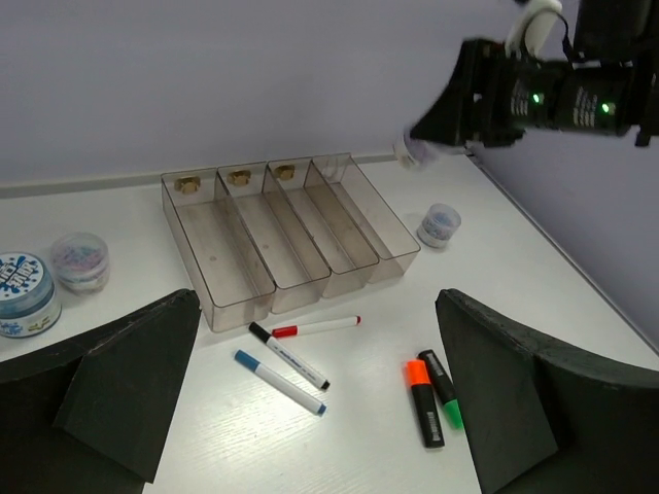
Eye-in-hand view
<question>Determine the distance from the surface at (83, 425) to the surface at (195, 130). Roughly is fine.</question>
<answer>I get 24 inches.</answer>
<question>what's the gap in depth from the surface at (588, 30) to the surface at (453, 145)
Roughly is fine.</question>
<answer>By about 4 inches.</answer>
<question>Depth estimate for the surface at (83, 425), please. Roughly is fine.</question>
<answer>3 inches or so.</answer>
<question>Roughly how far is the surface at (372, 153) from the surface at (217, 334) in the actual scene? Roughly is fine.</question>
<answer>Just about 21 inches.</answer>
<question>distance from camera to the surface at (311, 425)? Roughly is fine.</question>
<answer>Maybe 18 inches.</answer>
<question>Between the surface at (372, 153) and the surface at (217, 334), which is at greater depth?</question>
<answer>The surface at (372, 153) is the farther one.</answer>
